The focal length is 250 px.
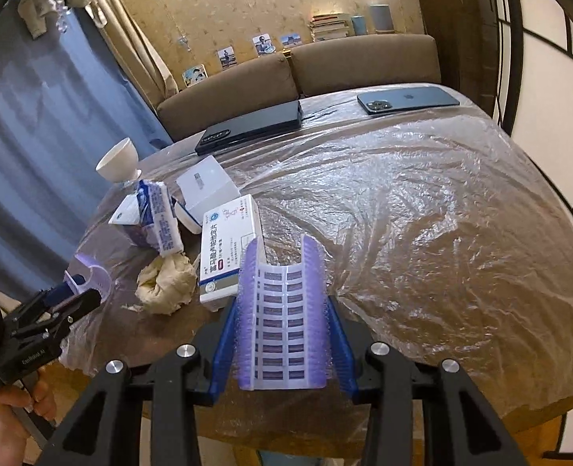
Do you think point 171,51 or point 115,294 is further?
point 171,51

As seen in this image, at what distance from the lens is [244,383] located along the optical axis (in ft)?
0.270

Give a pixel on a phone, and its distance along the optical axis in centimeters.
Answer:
[406, 99], 25.7 centimeters

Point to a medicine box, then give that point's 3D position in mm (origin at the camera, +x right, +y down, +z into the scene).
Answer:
(227, 249), at (-42, 11, 172)

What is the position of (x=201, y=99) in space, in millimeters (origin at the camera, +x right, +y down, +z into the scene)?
(-503, -804, 1249)

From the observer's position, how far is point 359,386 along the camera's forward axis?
61 mm

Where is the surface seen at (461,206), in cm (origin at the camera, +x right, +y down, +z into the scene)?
(13.5, -2.2, 15.3)

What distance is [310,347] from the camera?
9.1 cm

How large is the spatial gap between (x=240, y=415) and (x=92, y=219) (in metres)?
0.432

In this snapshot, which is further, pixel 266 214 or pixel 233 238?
pixel 266 214

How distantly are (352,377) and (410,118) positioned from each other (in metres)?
0.276

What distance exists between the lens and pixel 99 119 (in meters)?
0.843

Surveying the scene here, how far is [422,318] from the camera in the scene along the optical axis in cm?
11.9

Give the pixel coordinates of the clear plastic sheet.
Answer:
(414, 217)

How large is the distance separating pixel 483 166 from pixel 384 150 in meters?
0.102

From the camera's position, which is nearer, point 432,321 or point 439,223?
point 432,321

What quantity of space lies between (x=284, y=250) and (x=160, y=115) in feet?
5.183

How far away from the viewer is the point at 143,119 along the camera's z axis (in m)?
1.182

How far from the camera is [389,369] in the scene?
63 mm

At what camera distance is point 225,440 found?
0.105 m
